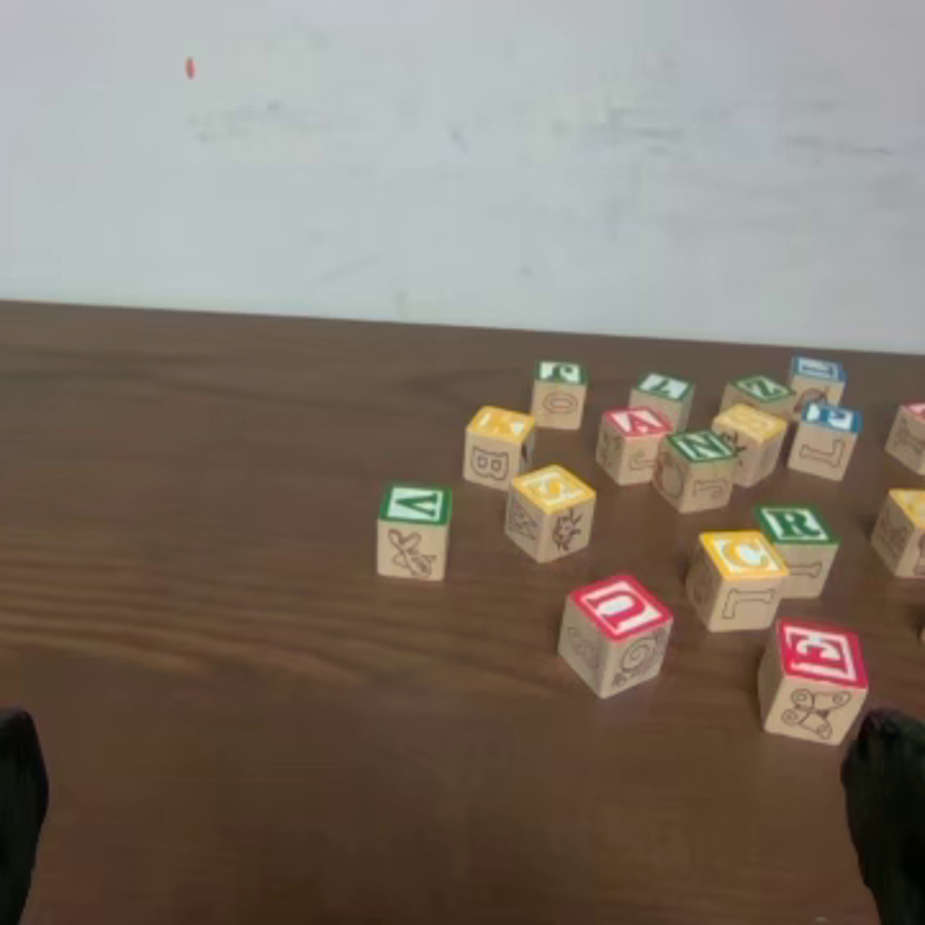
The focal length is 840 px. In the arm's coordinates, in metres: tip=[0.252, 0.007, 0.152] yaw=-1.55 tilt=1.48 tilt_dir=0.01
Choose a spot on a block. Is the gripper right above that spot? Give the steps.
Block: at (617, 617)
Going straight down, the gripper lands: below the image
Error right in the image ≈ 0.076 m
Error up in the image ≈ 0.173 m
Image right, in the arm's axes = (cos(yaw), sin(yaw)) = (cos(-1.55), sin(-1.55)) = (0.021, -1.000)
Image up, in the arm's axes = (-sin(yaw), cos(yaw)) = (1.000, 0.021)
Move = error right * image right + error up * image up = 0.076 * (0.021, -1.000) + 0.173 * (1.000, 0.021) = (0.175, -0.072) m
Target = tip + move = (0.252, 0.007) + (0.175, -0.072) = (0.427, -0.065) m
Length of the move = sqrt(0.175^2 + (-0.072)^2) = 0.189 m
Lined up (within 0.02 m)? 0.189 >= 0.02, so no
